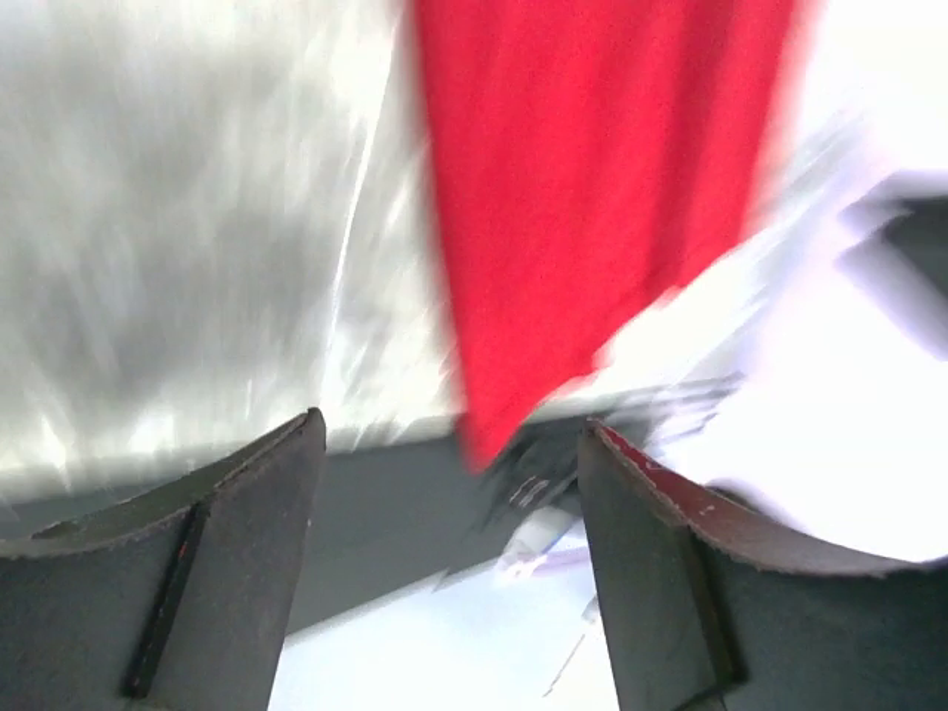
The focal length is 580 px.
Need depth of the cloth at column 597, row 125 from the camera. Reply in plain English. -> The picture puts the cloth at column 597, row 125 at a depth of 26.3 centimeters.
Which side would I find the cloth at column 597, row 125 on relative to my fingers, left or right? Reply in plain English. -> To reach the cloth at column 597, row 125, the hand has to go right.
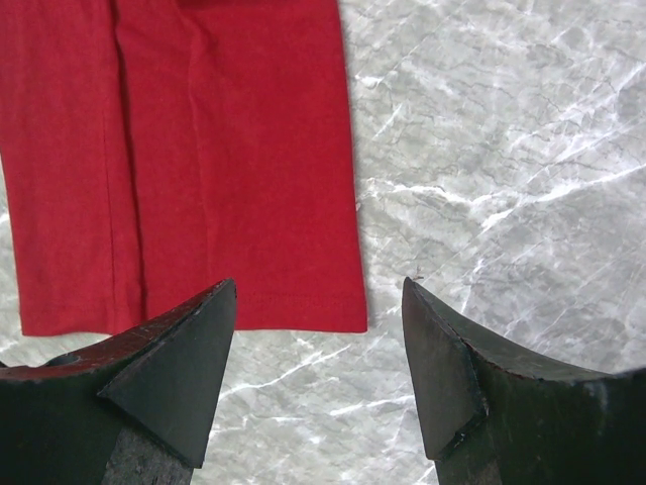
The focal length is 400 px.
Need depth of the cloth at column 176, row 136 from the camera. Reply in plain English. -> The picture puts the cloth at a depth of 28.3 centimeters.
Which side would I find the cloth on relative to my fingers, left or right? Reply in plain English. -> To reach the cloth, the hand has to go left.
